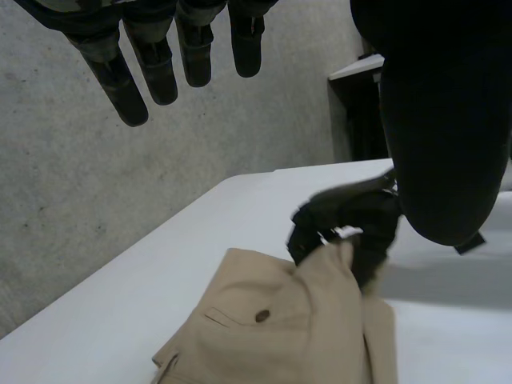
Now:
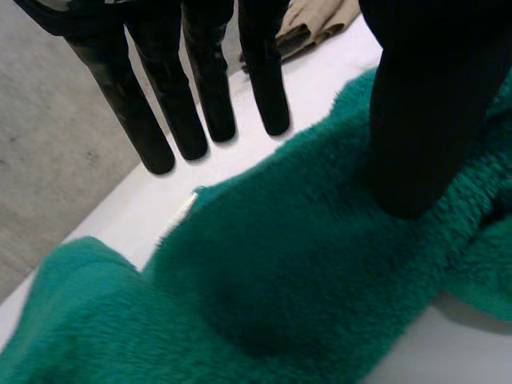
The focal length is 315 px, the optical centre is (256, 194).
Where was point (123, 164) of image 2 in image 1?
[124, 240]
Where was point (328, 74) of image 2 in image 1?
hidden
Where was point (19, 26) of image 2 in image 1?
[81, 116]
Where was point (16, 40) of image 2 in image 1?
[74, 127]
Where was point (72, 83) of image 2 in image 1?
[105, 166]
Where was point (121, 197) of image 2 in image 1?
[114, 280]
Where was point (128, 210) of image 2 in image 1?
[119, 305]
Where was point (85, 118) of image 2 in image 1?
[105, 196]
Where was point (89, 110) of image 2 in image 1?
[111, 190]
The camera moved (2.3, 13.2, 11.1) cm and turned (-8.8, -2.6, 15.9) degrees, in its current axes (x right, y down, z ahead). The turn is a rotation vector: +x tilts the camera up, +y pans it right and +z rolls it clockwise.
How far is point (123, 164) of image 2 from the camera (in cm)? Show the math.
Match in image 1: (124, 240)
Lens distortion: small
Corrected for the turn = (124, 240) rotated by (8.8, 2.6, -15.9) degrees = (153, 223)
Parallax in y = 223 − 164 = 59 px
Pixels from centre = 223 − 194 = 29 px
Depth = (focal length × move down − pixels from centre × move ahead) ÷ parallax = (315 × 13.2 − 29 × 11.1) ÷ 59 = (4158 − 321.9) ÷ 59 = 3836.1 ÷ 59 = 65.0 cm
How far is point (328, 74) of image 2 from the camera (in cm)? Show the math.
Match in image 1: hidden, so can't triangulate
Estimated depth ≈ 37.0 cm
